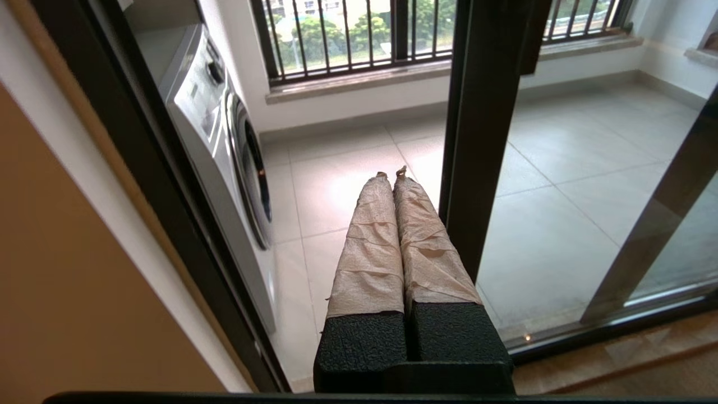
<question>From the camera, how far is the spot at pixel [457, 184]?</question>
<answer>About 553 millimeters</answer>
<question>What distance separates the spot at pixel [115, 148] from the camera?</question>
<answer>About 391 millimeters</answer>
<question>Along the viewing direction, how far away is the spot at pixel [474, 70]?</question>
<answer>About 439 millimeters</answer>
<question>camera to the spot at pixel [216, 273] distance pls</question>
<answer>About 547 millimeters</answer>
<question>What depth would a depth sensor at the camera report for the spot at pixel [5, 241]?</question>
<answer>About 341 millimeters</answer>
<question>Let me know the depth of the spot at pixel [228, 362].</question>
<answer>About 648 millimeters</answer>
